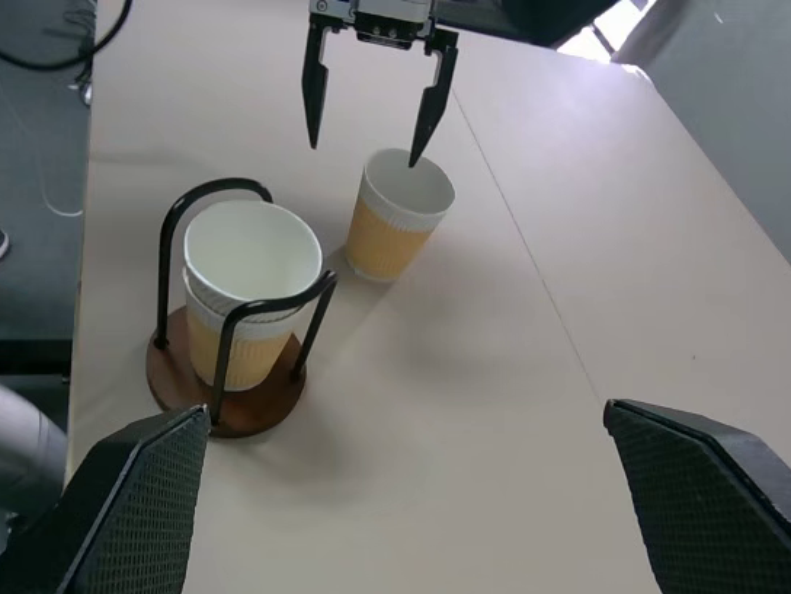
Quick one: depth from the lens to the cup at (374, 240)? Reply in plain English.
The z-distance from the camera to the cup at (374, 240) is 0.427 meters.
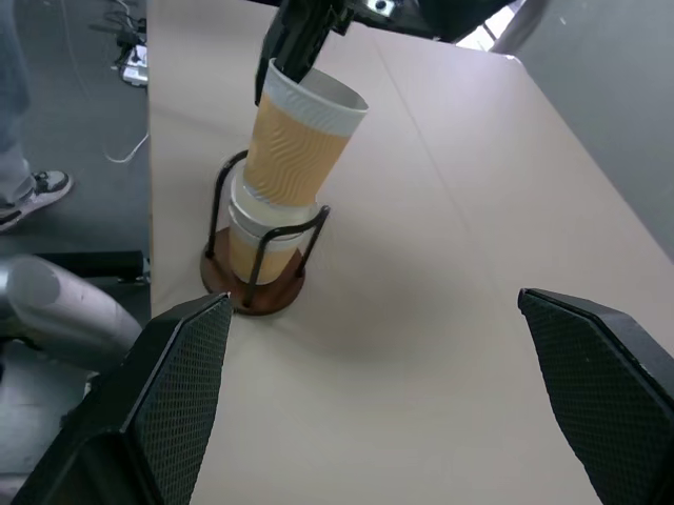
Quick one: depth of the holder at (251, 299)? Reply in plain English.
The z-distance from the camera to the holder at (251, 299) is 0.369 meters.
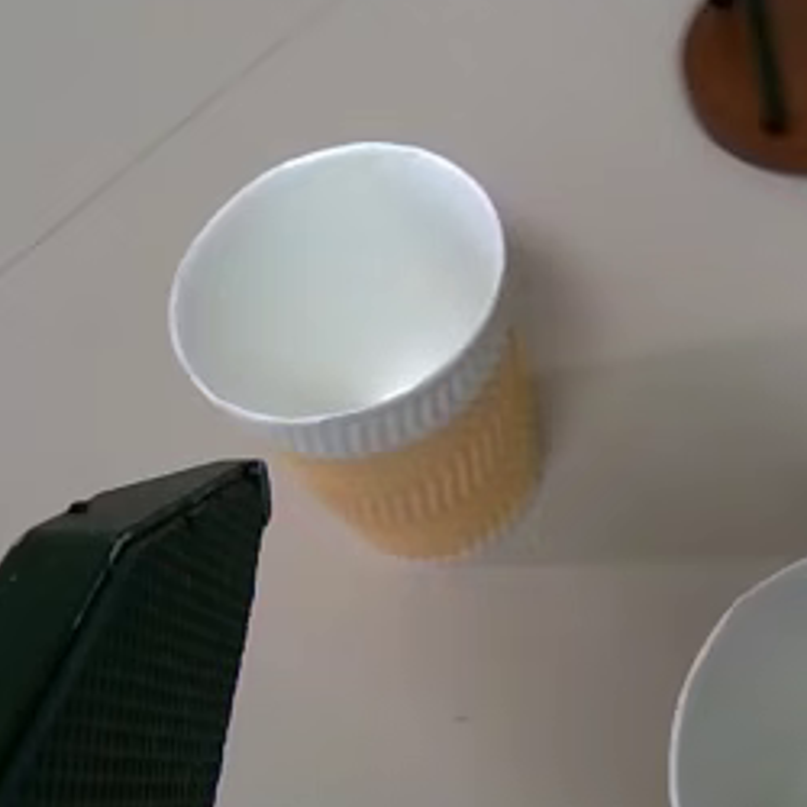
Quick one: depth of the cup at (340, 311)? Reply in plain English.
The z-distance from the camera to the cup at (340, 311) is 0.304 meters.
